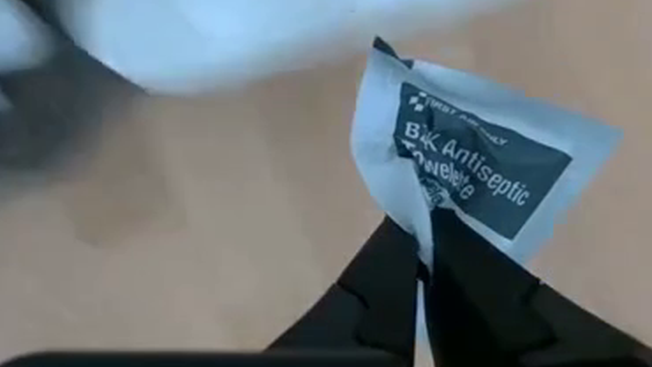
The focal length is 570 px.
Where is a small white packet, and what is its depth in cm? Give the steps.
Pixel: (471, 149)
Edges: (353, 132), (563, 211)
Apparent span = √((563 - 353)² + (211 - 132)²) = 224 px
Actual span ≈ 4.3 cm
Distance = focal length · actual span / apparent span = 570 · 4.3 / 224 = 10.9 cm
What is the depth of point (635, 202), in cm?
26.0
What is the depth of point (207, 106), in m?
0.236
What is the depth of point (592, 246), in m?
0.264
